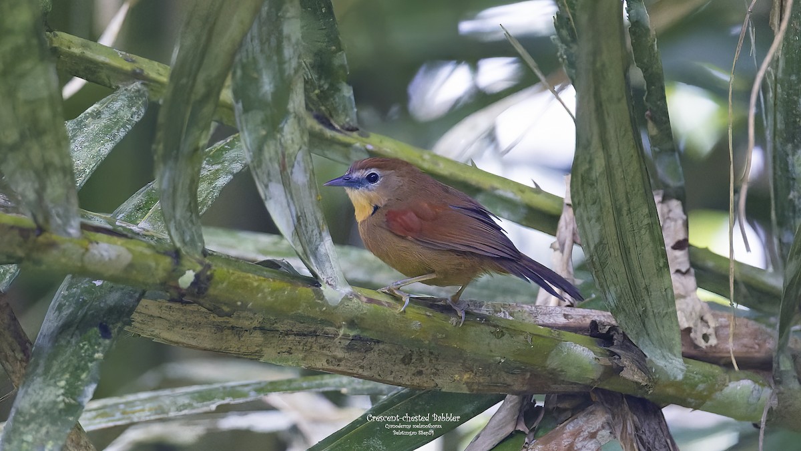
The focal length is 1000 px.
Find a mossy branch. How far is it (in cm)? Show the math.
Pixel: (428, 162)
Edge pixels: (52, 43), (775, 290)
Size in pixels = √((775 − 52)² + (290 − 43)²) = 764 px
Actual size ≈ 41.4 cm
Depth = focal length × actual size / size in pixels = 1000 × 41.4 / 764 = 54.2 cm
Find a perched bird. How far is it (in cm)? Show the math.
Pixel: (433, 230)
Edge pixels: (332, 180), (582, 298)
Size in pixels = √((582 − 332)² + (298 − 180)²) = 276 px
Actual size ≈ 15.3 cm
Depth = focal length × actual size / size in pixels = 1000 × 15.3 / 276 = 55.4 cm
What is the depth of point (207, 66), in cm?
34.8
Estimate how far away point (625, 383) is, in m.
0.456
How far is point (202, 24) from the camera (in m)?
0.345
